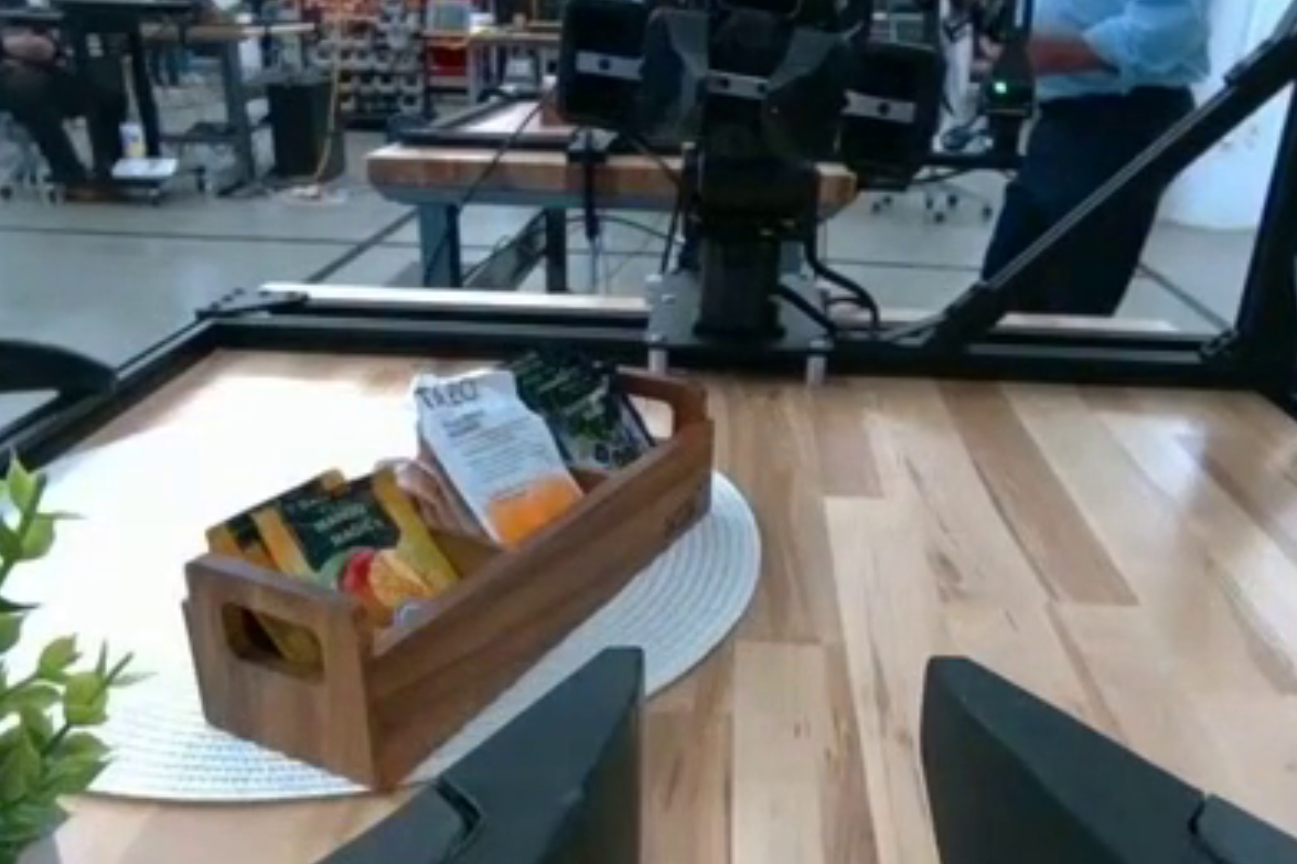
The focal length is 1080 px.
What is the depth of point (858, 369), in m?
0.767
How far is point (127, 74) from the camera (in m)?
4.250
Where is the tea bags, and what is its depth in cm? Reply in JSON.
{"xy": [494, 458], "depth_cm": 41.4}
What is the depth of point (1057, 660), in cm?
41.9
